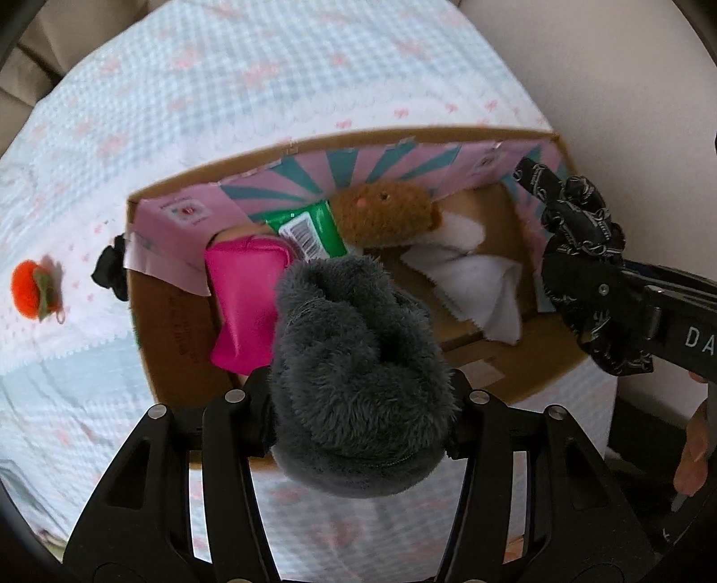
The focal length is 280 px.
Operator: Can you tell how far the spot at [233, 245] is from the camera? Roughly is fine.
Robot: 6 inches
Operator: More than 4 inches between the camera and the cardboard box near [179, 359]? Write 1 for yes and 0 for no.
Robot: 1
Operator: Is it the spot at [304, 457] or the spot at [269, 130] that's closer to the camera?
Robot: the spot at [304, 457]
Operator: What's the 3D distance the spot at [525, 93] to the cardboard box near [179, 359]? Roughly is fine.
Robot: 18 inches
Operator: What's the depth to the spot at [525, 93]? Roughly is fine.
Robot: 10 inches
